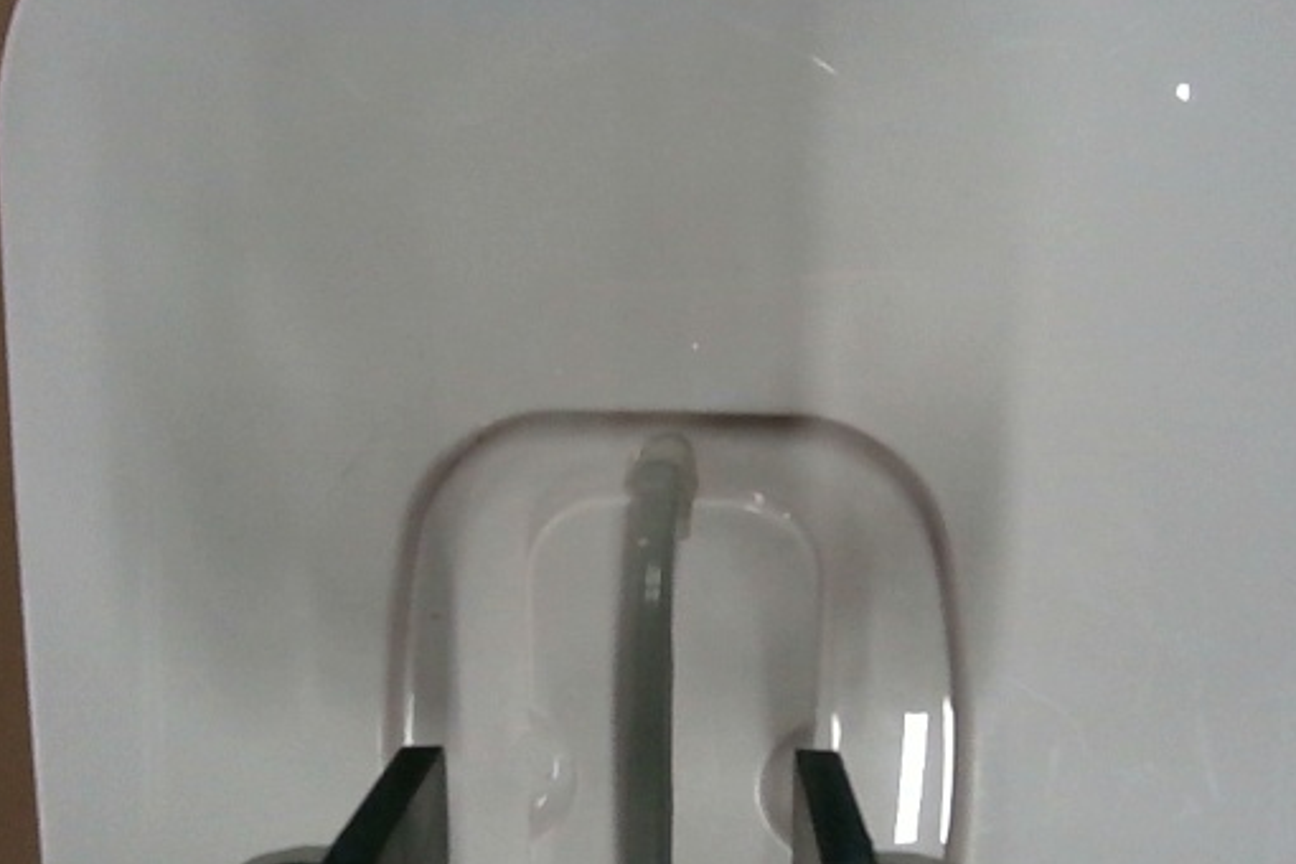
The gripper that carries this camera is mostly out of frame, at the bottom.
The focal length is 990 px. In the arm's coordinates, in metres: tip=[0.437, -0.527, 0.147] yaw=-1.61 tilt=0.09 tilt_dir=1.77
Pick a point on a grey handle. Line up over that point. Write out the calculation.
Grey handle: pixel (651, 679)
Spot straight below the gripper: (620, 819)
Gap right in the picture ≈ 0.006 m
Gap up in the picture ≈ 0.025 m
Picture right, in the arm's axes = (cos(yaw), sin(yaw)) = (cos(-1.61), sin(-1.61)) = (-0.039, -0.999)
Picture up, in the arm's axes = (-sin(yaw), cos(yaw)) = (0.999, -0.039)
Move = gap right · picture right + gap up · picture up = 0.006 · (-0.039, -0.999) + 0.025 · (0.999, -0.039) = (0.025, -0.007) m
New position = tip + move = (0.437, -0.527) + (0.025, -0.007) = (0.462, -0.534) m
Distance to move = √(0.025² + (-0.007)²) = 0.026 m
Lined up before the move (within 0.02 m)? 0.026 ≥ 0.02, so no
